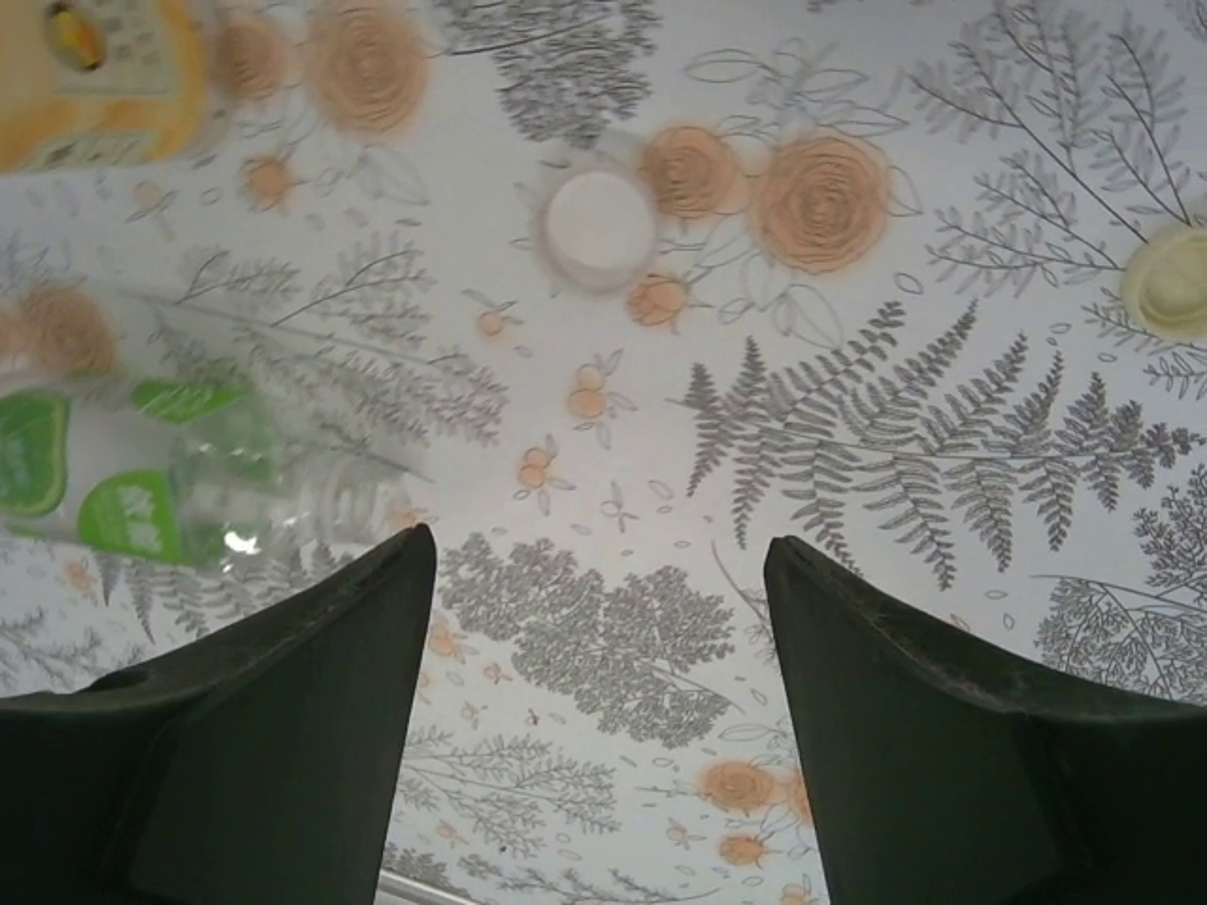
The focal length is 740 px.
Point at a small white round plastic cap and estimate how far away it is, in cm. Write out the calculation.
Pixel: (600, 223)
Edge pixels: (558, 188), (642, 272)
Apparent size = sqrt((642 - 558)**2 + (272 - 188)**2) = 119 px
Physical size ~ 3.7 cm
Depth = focal length * physical size / apparent size = 740 * 3.7 / 119 = 23.0 cm
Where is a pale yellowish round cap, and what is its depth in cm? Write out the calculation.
Pixel: (1173, 283)
Edge pixels: (1163, 232), (1163, 338)
Apparent size = 338 - 232 = 106 px
Physical size ~ 3.0 cm
Depth = focal length * physical size / apparent size = 740 * 3.0 / 106 = 20.9 cm
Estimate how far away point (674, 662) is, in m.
0.299
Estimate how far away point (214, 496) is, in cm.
29.5
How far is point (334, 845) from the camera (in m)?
0.095
